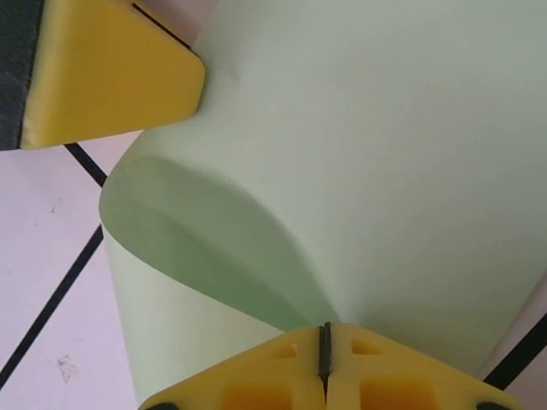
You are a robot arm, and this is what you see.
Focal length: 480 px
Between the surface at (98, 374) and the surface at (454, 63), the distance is 12.6 cm.
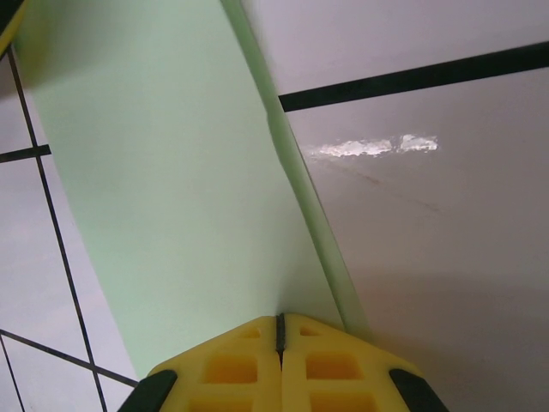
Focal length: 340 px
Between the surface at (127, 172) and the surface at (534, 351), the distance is 11.6 cm.
